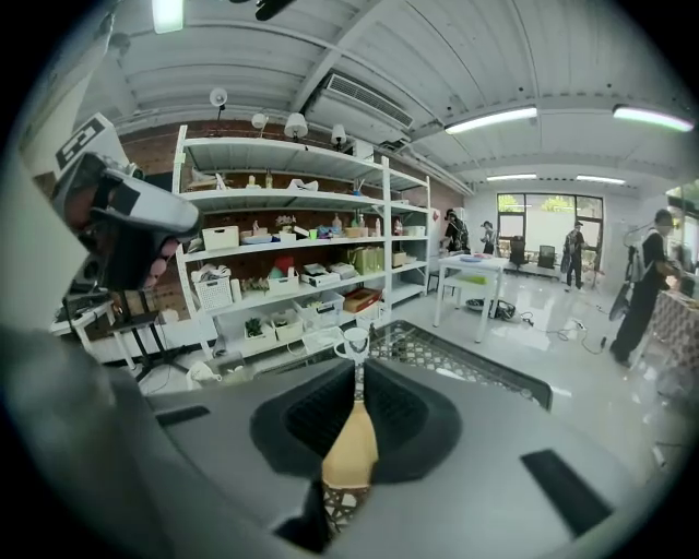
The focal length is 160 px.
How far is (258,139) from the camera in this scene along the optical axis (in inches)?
37.30

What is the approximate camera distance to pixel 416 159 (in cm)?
267.9

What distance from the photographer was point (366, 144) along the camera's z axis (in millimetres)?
1573

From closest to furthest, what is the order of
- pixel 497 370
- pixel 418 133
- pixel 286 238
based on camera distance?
pixel 497 370
pixel 286 238
pixel 418 133

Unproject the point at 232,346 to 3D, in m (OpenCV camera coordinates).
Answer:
(-1.085, 0.609, 1.197)

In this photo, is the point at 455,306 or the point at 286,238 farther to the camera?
the point at 455,306

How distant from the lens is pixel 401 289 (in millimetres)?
2592

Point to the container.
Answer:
(351, 452)

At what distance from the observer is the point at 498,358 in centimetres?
113.2

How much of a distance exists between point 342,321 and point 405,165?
318.9 centimetres

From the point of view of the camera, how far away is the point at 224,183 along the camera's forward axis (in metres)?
1.019

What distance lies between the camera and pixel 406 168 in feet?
9.525

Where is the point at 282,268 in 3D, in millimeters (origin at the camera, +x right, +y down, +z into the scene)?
(-671, -91, 1449)

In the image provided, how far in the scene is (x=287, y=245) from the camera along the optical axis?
4.177 feet

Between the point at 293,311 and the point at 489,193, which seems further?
the point at 489,193

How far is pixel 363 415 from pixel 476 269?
5.069 feet

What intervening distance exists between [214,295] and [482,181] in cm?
661.6

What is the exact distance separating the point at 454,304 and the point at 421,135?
9.335 feet
